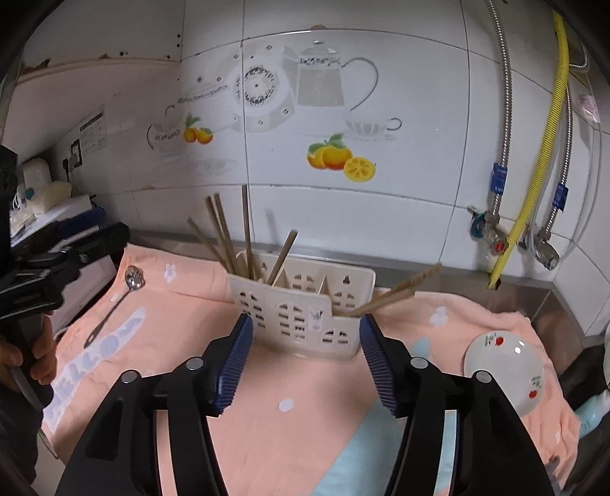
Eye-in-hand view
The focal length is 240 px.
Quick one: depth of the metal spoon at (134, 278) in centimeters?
46.8 cm
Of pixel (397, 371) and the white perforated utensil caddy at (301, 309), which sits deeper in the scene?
the white perforated utensil caddy at (301, 309)
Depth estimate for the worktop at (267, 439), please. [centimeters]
23.6 cm
